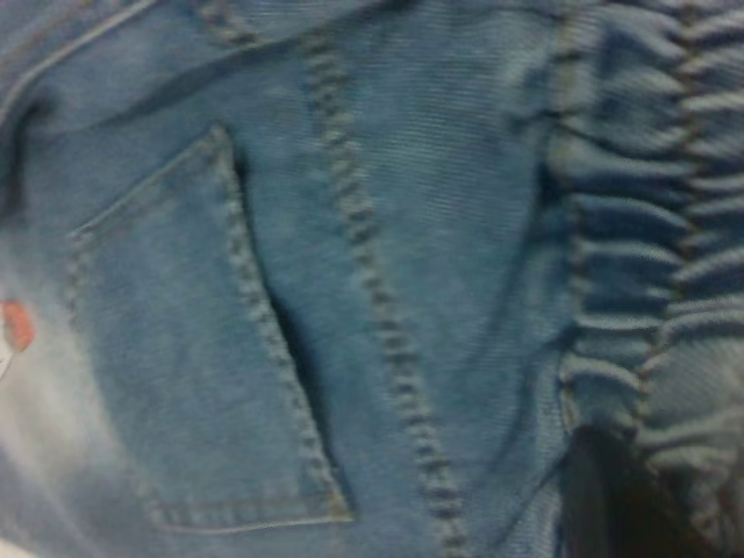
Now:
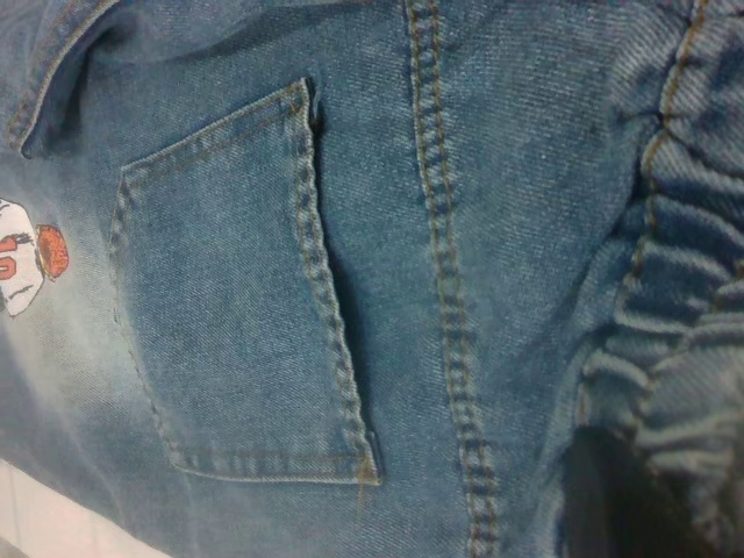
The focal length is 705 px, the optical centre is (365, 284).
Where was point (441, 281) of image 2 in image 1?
[376, 308]
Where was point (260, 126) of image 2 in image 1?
[189, 176]
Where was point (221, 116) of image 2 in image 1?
[152, 172]
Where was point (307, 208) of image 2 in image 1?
[240, 252]
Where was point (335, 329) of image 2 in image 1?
[286, 368]
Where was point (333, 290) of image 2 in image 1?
[278, 329]
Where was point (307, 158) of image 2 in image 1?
[235, 203]
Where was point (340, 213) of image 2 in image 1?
[272, 252]
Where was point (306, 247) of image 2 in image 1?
[246, 290]
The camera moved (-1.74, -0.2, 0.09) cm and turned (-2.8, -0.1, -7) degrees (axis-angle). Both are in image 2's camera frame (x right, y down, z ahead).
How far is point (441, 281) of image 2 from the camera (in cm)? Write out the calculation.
Same point in image 1: (376, 308)
Lens distortion: small
With the camera's turn undone = (376, 308) rotated by (2.8, 0.1, 7) degrees = (376, 275)
Disparity in x = 376 - 441 = -65 px
Pixels from centre = 376 - 365 = 11 px
Depth = (focal length * move right - pixels from centre * move ahead) / disparity = (705 * (-1.74) - 11 * 0.09) / (-65) = (-1226.7 - 0.99) / (-65) = -1227.69 / (-65) = 18.9 cm
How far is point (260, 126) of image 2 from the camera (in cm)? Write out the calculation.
Same point in image 1: (189, 176)
Lens distortion: small
With the camera's turn undone = (189, 176) rotated by (2.8, 0.1, 7) degrees = (205, 120)
Disparity in x = 205 - 260 = -55 px
Pixels from centre = 205 - 365 = -160 px
Depth = (focal length * move right - pixels from centre * move ahead) / disparity = (705 * (-1.74) - (-160) * 0.09) / (-55) = (-1226.7 - (-14.4)) / (-55) = -1212.3 / (-55) = 22.0 cm
